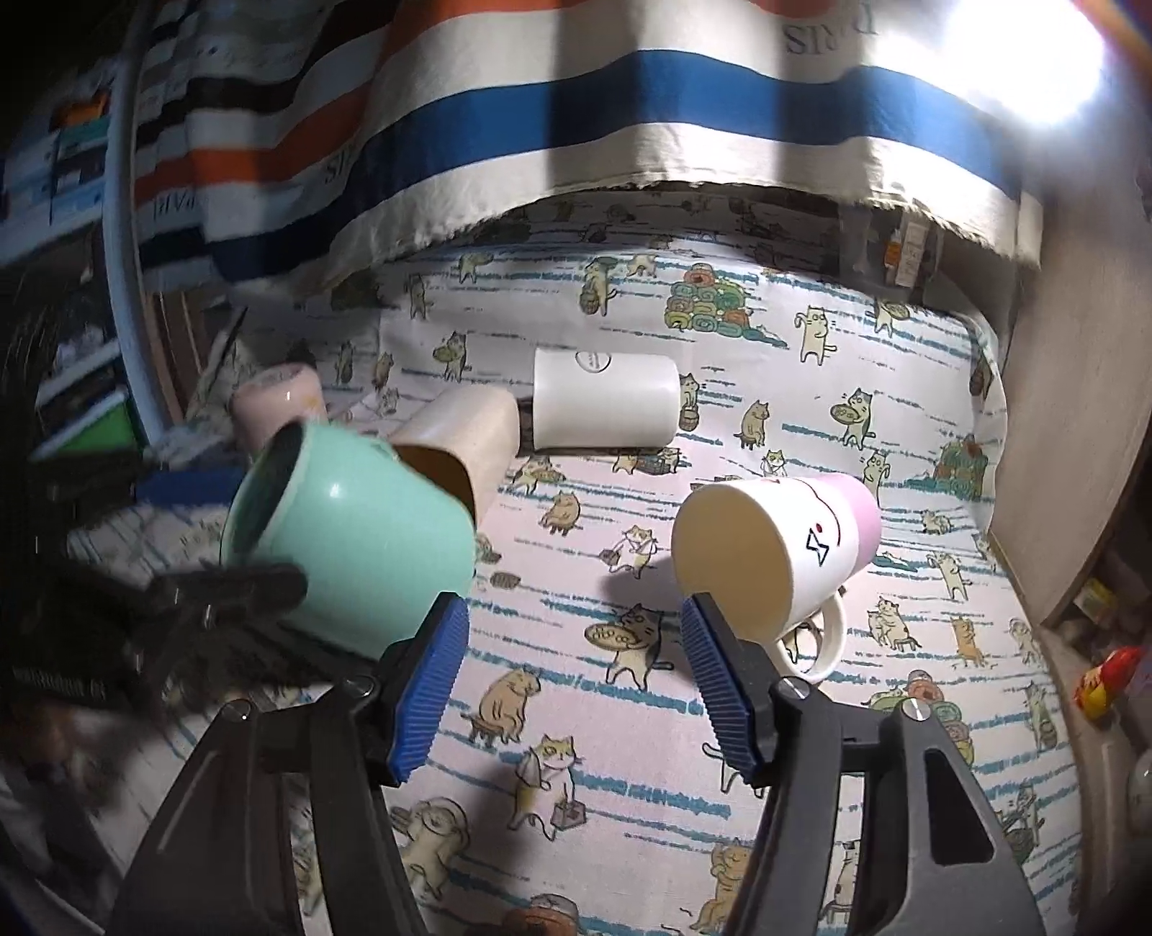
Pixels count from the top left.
1. Give me the depth of the beige cup at x=281, y=394. Measure in mm.
~265mm
2. Roughly how long would you say the white cup at x=590, y=397 is in mm?
~109mm
3. open gripper how much for the white cup at x=590, y=397 in mm?
~73mm
4. Give me the depth of the cat-print cloth at x=577, y=788. Measure in mm.
~145mm
5. For the white cup at x=590, y=397 and the green mug, which is farther from the camera?
the white cup
